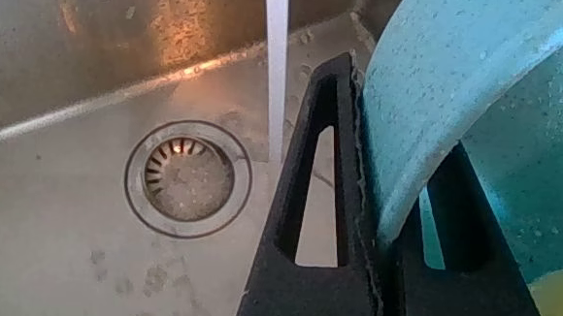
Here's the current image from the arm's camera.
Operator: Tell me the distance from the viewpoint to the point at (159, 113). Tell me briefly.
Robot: Maybe 62.0 centimeters.
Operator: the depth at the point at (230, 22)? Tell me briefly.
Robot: Maybe 59.9 centimeters.
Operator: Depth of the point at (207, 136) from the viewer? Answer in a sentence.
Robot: The point at (207, 136) sits about 61.5 centimeters away.
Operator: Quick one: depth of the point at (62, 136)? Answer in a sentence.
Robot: It's 60.1 centimeters away.
